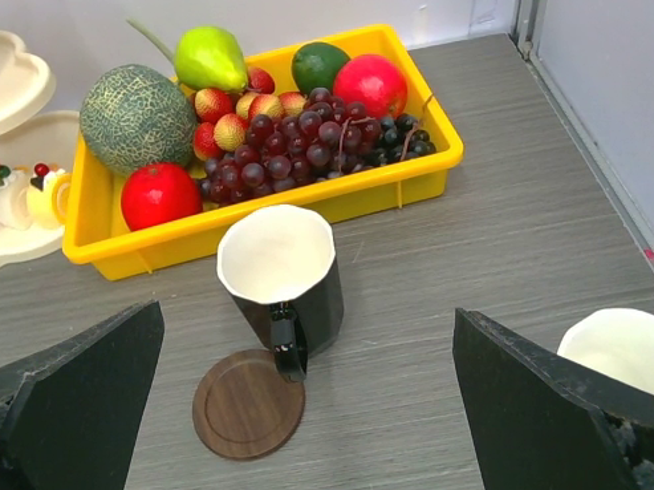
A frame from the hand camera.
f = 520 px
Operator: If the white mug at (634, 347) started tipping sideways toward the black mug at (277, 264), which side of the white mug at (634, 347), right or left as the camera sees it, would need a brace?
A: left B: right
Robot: A
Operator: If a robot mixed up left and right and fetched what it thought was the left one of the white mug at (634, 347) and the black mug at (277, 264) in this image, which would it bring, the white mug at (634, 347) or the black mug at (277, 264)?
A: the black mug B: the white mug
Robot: B
